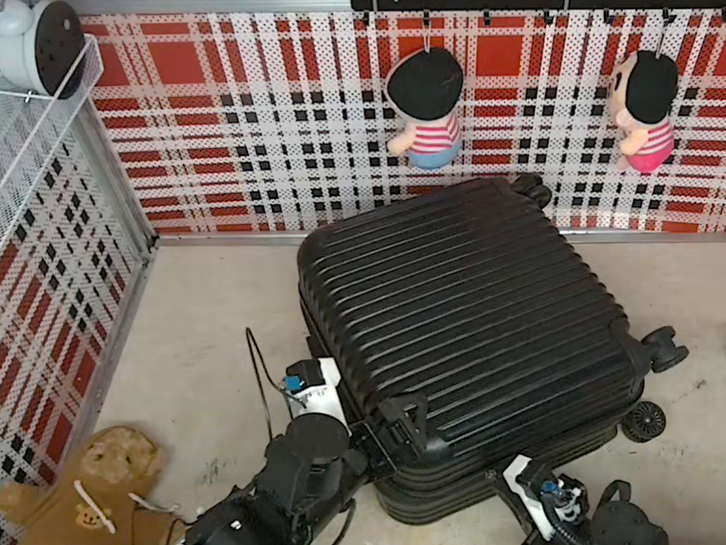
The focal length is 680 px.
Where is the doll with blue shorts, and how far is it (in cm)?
(422, 84), 93.9 cm
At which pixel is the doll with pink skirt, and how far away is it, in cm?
(646, 87), 97.6 cm
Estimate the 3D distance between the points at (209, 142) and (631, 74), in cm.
67.5
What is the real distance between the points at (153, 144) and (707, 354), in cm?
96.0
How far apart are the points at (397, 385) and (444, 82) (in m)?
0.433
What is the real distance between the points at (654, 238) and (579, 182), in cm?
19.9
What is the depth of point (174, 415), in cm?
99.9
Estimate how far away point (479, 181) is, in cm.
102.4
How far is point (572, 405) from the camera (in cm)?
79.0
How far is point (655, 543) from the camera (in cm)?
64.0
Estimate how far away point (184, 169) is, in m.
1.172
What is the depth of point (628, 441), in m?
0.977
